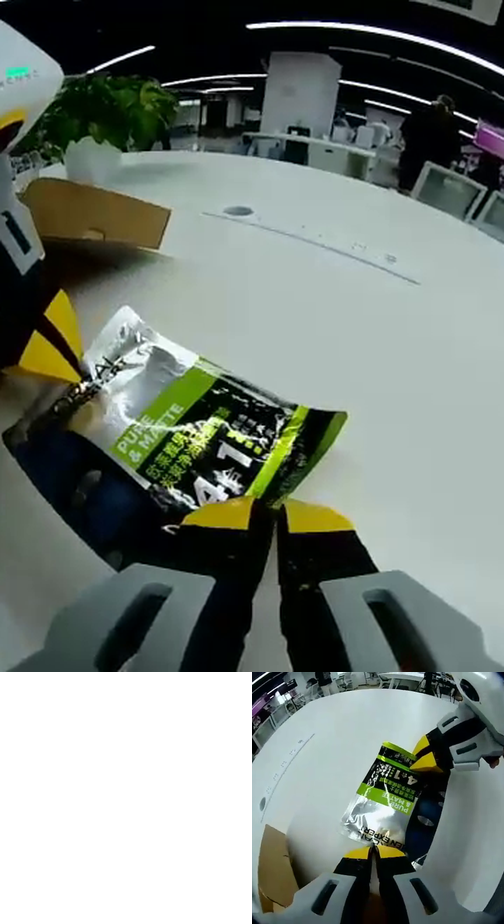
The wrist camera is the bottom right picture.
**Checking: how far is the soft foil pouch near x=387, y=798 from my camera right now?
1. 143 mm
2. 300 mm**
1

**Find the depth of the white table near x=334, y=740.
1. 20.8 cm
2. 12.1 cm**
1

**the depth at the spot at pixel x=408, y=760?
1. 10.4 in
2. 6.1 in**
2

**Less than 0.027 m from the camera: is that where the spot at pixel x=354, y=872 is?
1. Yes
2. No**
2

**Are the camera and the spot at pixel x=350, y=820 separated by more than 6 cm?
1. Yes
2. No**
1

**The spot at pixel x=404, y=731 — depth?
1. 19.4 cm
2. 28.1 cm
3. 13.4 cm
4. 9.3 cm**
1

